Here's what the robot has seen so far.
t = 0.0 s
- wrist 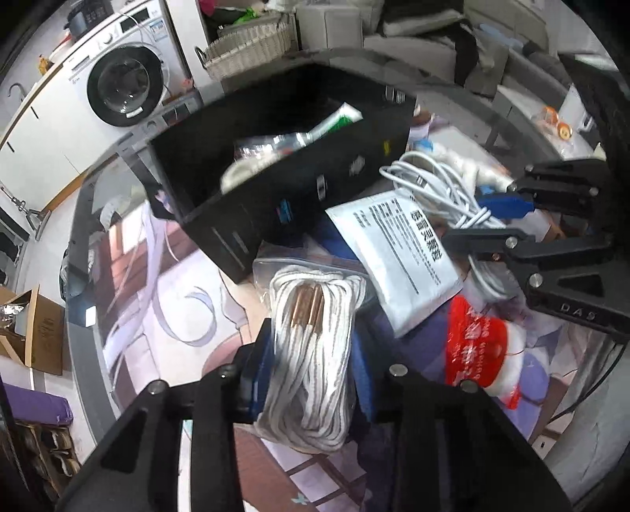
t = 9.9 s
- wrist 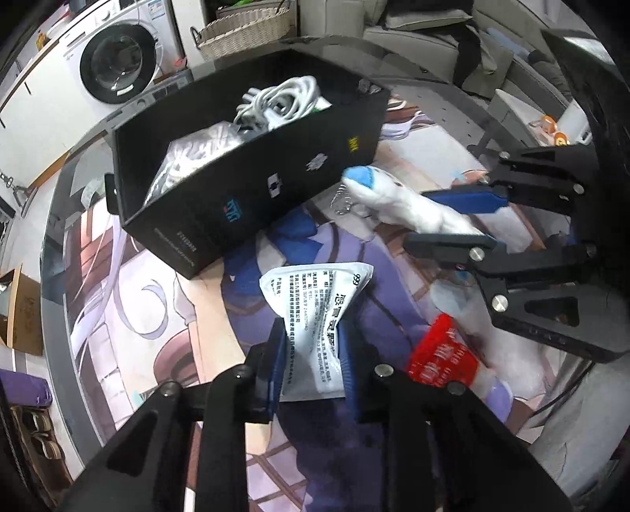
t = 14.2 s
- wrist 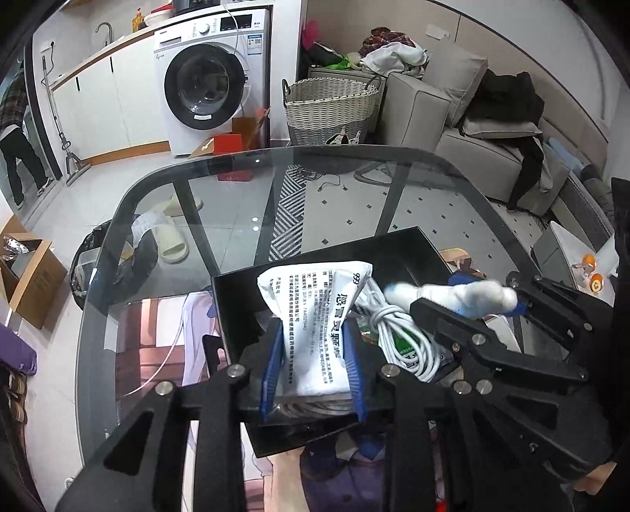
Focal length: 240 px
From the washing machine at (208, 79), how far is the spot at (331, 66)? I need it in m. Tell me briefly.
They're about 0.666m apart.

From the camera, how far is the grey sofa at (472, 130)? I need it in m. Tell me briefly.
It's roughly 0.903m from the lens.

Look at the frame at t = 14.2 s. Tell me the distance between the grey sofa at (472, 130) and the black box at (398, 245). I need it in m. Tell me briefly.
The distance is about 1.215m.

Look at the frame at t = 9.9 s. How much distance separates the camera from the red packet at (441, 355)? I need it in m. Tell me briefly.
It's roughly 0.113m from the lens.

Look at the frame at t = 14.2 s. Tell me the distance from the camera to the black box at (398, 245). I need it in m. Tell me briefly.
I'd say 0.200m.

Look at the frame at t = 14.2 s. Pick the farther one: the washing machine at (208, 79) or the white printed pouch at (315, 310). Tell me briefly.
The washing machine is the more distant one.

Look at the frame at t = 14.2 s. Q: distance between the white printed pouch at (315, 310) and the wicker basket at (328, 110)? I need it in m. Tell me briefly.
Just about 0.956m.

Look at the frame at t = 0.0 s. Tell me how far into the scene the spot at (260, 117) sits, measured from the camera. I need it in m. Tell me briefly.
Its depth is about 0.191m.

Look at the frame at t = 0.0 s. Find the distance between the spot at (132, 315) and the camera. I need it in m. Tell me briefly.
About 0.155m.

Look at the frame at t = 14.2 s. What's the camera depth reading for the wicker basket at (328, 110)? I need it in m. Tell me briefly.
Maybe 0.833m.

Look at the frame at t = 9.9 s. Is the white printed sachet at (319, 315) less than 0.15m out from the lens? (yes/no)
Yes.

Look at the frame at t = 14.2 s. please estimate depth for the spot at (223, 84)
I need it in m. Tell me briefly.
Its depth is about 0.900m.

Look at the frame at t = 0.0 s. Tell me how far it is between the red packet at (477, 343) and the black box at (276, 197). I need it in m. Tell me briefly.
0.140m or so.

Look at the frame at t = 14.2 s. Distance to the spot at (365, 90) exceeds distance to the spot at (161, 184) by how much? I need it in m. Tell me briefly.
About 0.661m further away.

